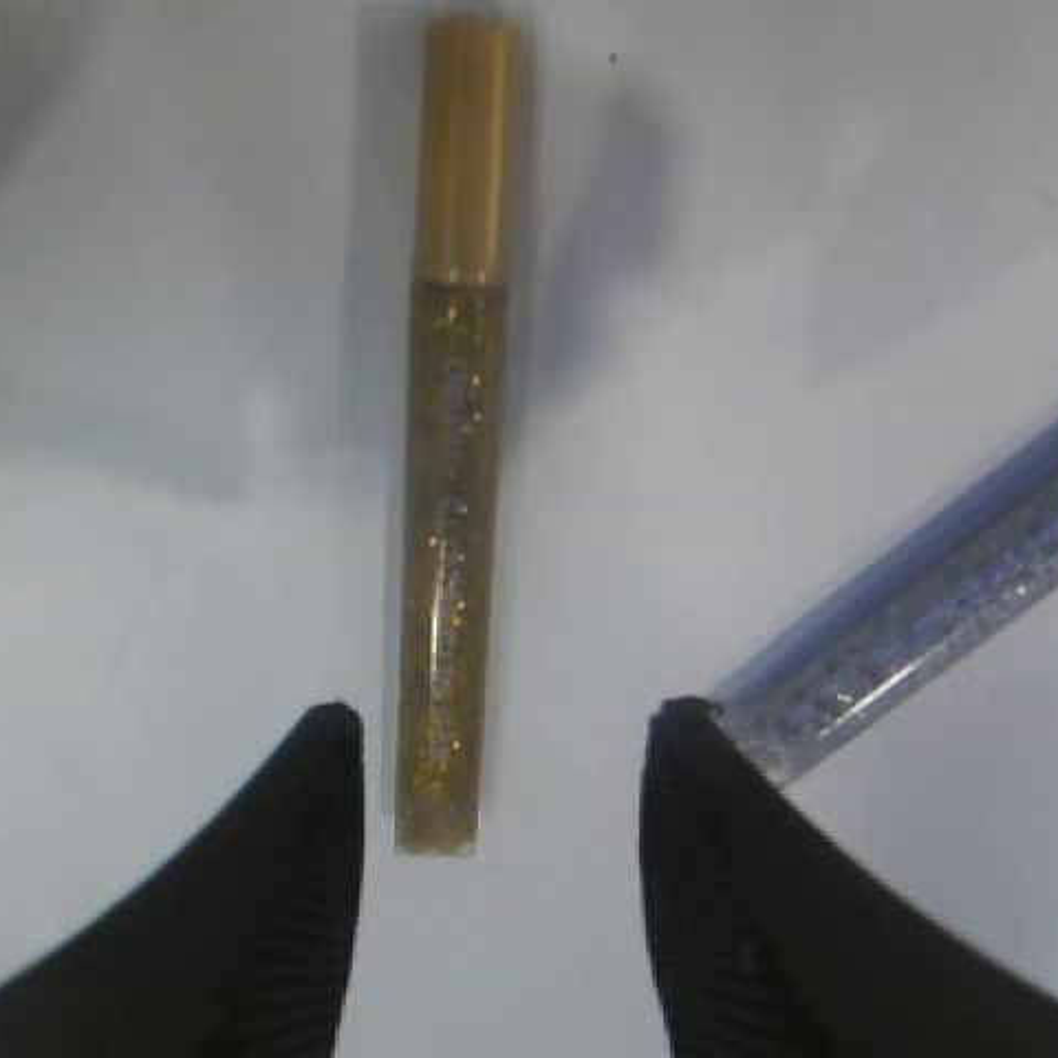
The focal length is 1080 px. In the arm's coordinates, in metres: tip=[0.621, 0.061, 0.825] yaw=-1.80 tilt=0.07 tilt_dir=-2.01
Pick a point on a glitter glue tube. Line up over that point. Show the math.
Glitter glue tube: pixel (472, 54)
Going straight down, the gripper lands at: (483, 592)
Error right in the image ≈ -0.002 m
Error up in the image ≈ 0.074 m
Image right, in the arm's axes = (cos(yaw), sin(yaw)) = (cos(-1.80), sin(-1.80)) = (-0.227, -0.974)
Image up, in the arm's axes = (-sin(yaw), cos(yaw)) = (0.974, -0.227)
Move = error right × image right + error up × image up = -0.002 × (-0.227, -0.974) + 0.074 × (0.974, -0.227) = (0.073, -0.015) m
Target = tip + move = (0.621, 0.061) + (0.073, -0.015) = (0.694, 0.046) m
Distance to move = √(0.073² + (-0.015)²) = 0.075 m
Lined up before moving (within 0.02 m)? 0.075 ≥ 0.02, so no
